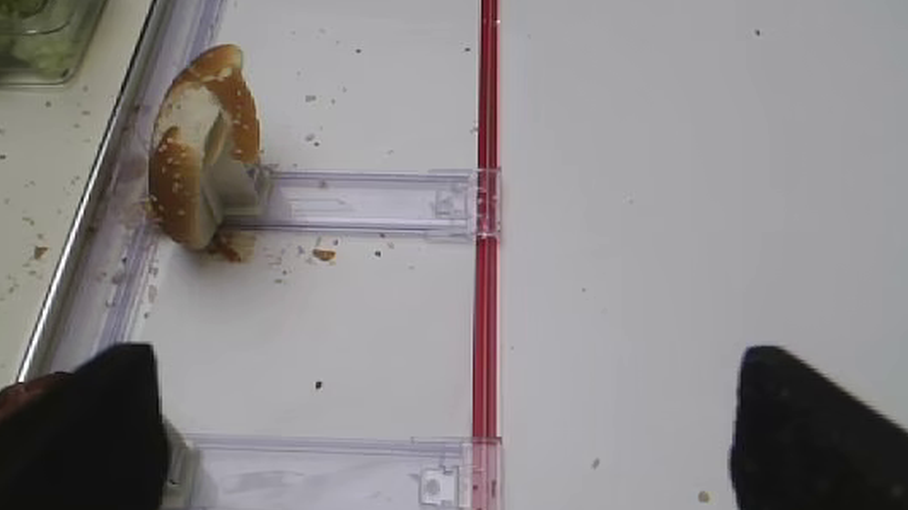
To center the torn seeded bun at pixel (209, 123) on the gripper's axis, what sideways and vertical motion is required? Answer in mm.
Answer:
97 mm left and 30 mm down
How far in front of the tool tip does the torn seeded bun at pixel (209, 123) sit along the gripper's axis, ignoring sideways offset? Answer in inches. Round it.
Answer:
9 in
